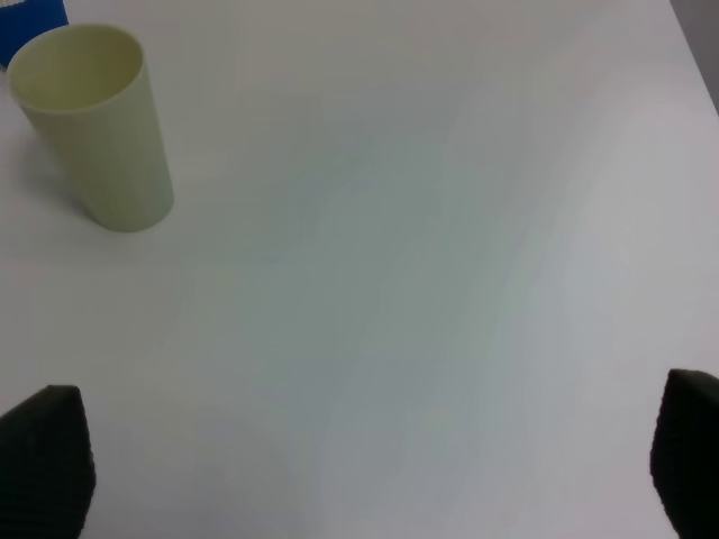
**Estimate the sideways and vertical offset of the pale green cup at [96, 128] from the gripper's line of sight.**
13.5cm to the left, then 0.2cm up

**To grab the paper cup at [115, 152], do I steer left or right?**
left

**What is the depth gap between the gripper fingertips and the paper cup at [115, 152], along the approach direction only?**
28.9cm

